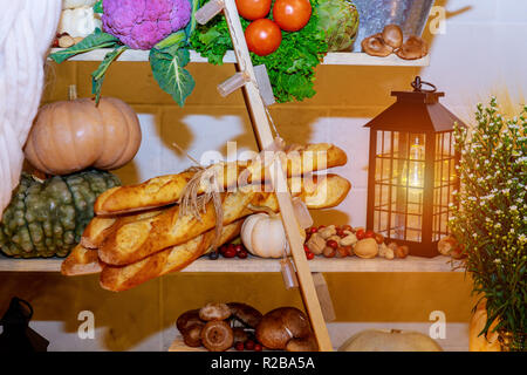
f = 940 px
Taking 1 metre as the threshold, is the orange pumpkin at (x=83, y=136) beyond it from the camera?
yes
How far does the camera sit from the baguette at (x=190, y=226)? Use m. Tell me briefly.
The baguette at (x=190, y=226) sits about 1.74 metres away.
If I'm looking through this camera, how far away is the black metal lantern? Use m. Tell me briefly.
The black metal lantern sits about 1.81 metres away.
